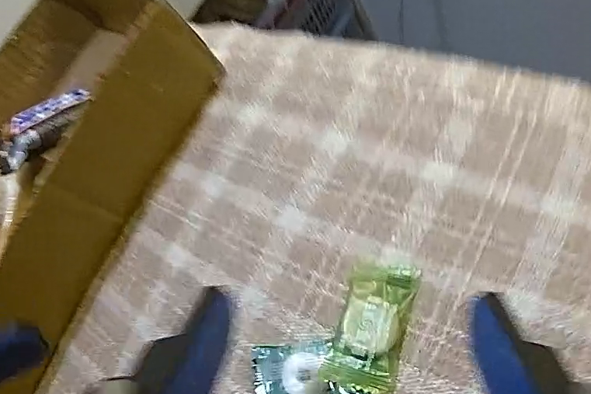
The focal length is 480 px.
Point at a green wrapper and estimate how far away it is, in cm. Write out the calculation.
Pixel: (362, 360)
Endpoints: (339, 321), (404, 337)
Apparent size = √((404 - 339)² + (337 - 321)²) = 67 px
Real size ≈ 2.3 cm
Distance from the camera = focal length · real size / apparent size = 480 · 2.3 / 67 = 16.5 cm
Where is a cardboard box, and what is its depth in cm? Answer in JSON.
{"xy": [102, 35], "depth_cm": 31.6}
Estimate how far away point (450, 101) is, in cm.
19.6
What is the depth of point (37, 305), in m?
0.20
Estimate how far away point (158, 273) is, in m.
0.21
